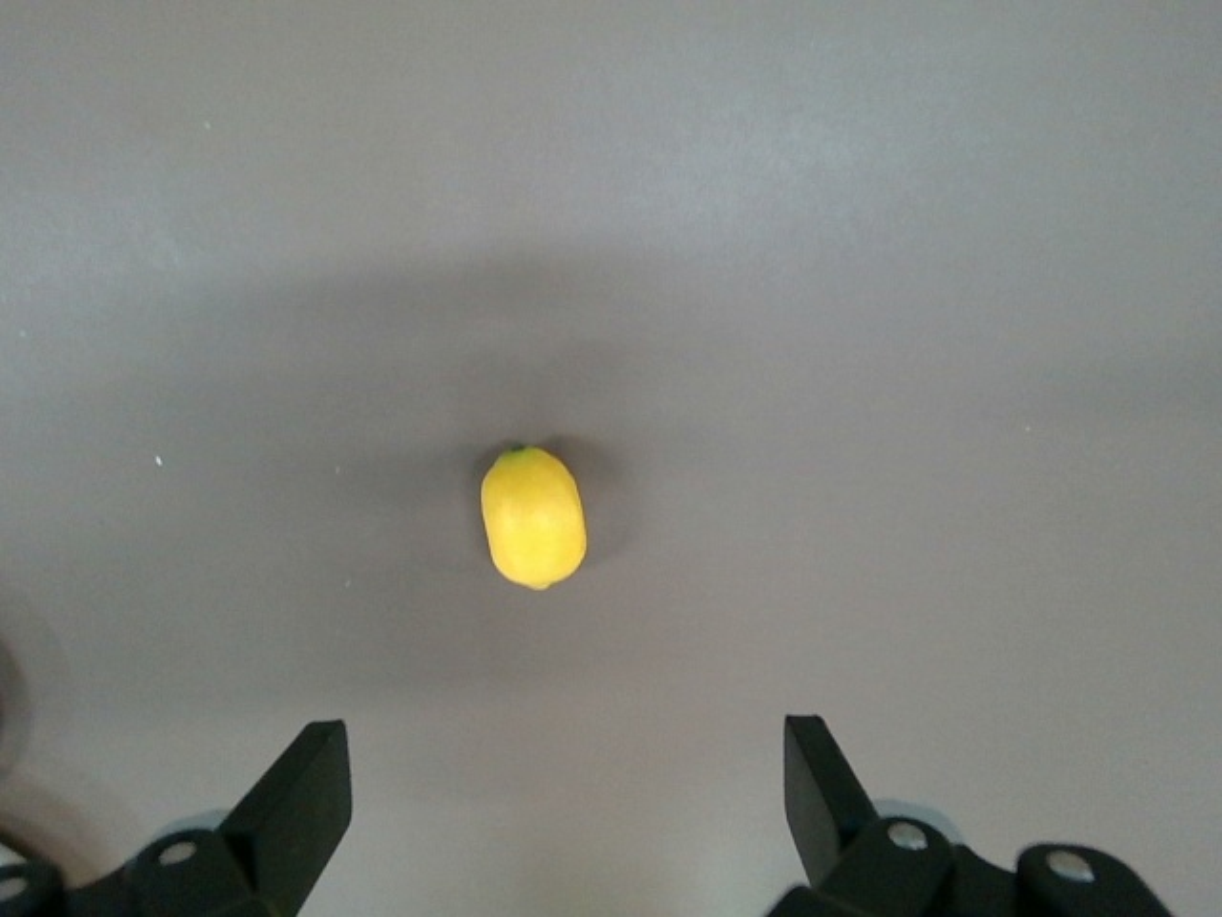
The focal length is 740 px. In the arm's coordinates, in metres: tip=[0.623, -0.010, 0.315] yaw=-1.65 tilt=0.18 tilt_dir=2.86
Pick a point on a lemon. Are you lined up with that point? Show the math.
Lemon: pixel (527, 495)
Where the gripper would land: (611, 410)
Error right in the image ~ -0.048 m
Error up in the image ~ -0.038 m
Image right, in the arm's axes = (cos(yaw), sin(yaw)) = (cos(-1.65), sin(-1.65)) = (-0.079, -0.997)
Image up, in the arm's axes = (-sin(yaw), cos(yaw)) = (0.997, -0.079)
Move = error right * image right + error up * image up = -0.048 * (-0.079, -0.997) + (-0.038) * (0.997, -0.079) = (-0.034, 0.051) m
Goal = tip + move = (0.623, -0.010) + (-0.034, 0.051) = (0.589, 0.041) m
Distance to move = sqrt((-0.034)**2 + 0.051**2) = 0.061 m
Lined up (within 0.02 m)? 0.061 >= 0.02, so no
